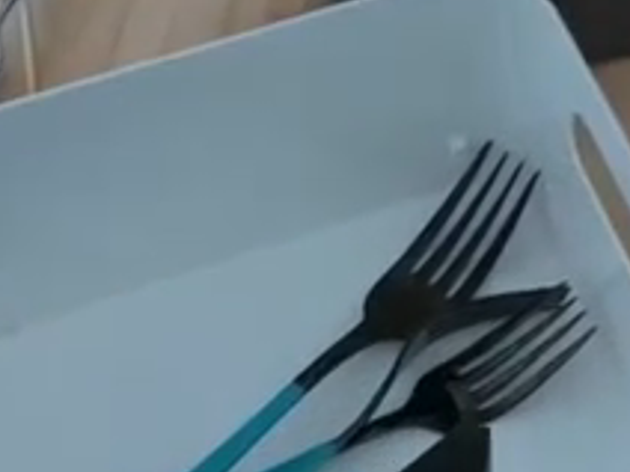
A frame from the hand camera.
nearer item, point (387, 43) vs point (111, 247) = point (387, 43)
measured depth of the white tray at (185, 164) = 27.5 centimeters
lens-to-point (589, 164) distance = 24.8 centimeters
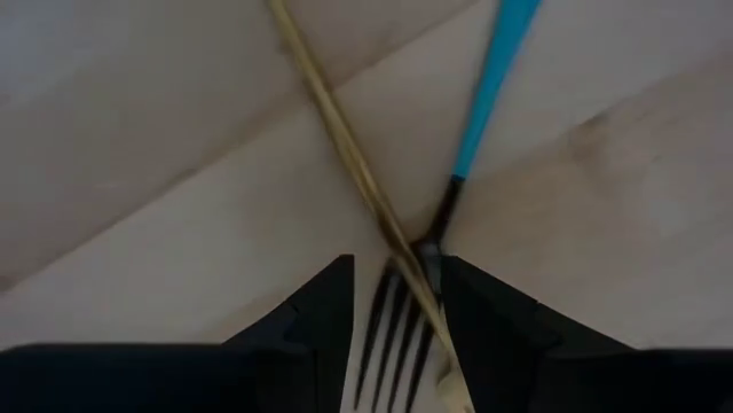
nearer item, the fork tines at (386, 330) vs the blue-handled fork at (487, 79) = the blue-handled fork
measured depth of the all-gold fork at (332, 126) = 11.3 centimeters
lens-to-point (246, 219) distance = 12.2 centimeters
